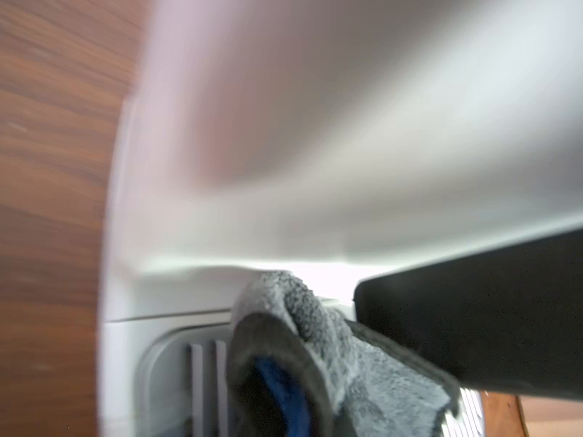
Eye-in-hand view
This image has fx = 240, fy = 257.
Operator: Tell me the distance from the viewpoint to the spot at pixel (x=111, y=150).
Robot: I'd estimate 4.3 inches.
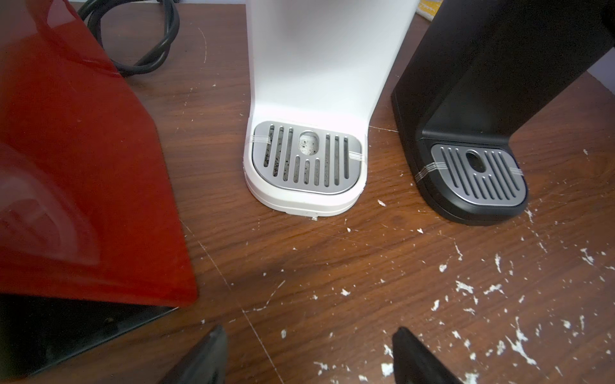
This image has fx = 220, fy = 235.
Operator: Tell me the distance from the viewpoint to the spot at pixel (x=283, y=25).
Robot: I'd estimate 6.2 inches.
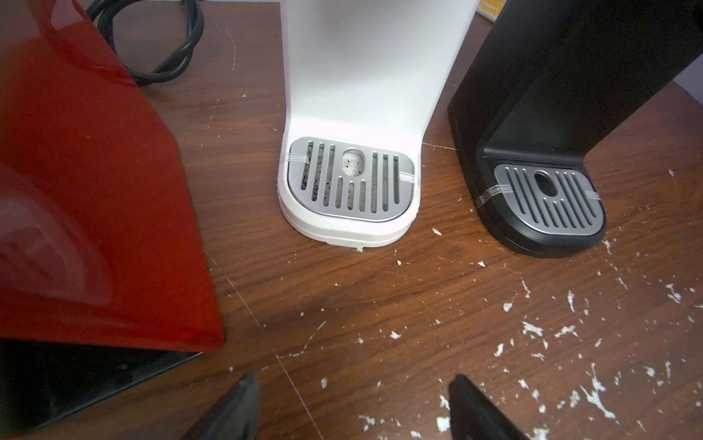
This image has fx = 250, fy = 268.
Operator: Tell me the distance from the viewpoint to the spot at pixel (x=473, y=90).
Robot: I'd estimate 9.5 inches.
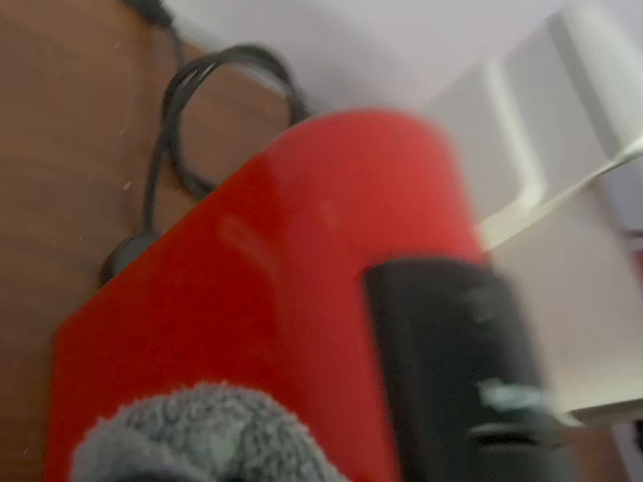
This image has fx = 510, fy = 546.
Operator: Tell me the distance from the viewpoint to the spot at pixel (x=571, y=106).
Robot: I'd estimate 10.2 inches.
